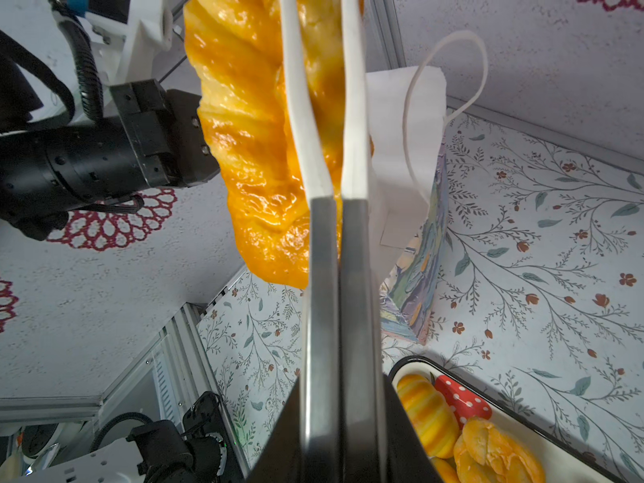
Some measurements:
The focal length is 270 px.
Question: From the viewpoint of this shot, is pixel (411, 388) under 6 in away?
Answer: No

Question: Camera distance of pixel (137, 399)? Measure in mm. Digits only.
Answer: 629

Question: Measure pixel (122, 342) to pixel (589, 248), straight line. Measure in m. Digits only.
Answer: 0.887

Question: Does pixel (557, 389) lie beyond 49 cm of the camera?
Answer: No

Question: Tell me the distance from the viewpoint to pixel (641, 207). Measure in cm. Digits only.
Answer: 33.0

